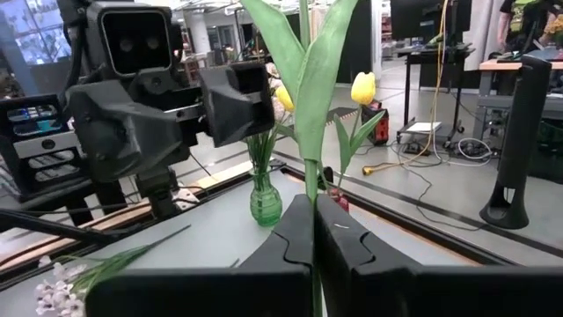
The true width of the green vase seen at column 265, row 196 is 0.07 m.
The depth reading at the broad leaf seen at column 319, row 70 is 0.12 m.
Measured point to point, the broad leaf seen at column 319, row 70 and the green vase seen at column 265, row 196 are 0.54 m apart.
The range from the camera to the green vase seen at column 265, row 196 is 0.64 m.
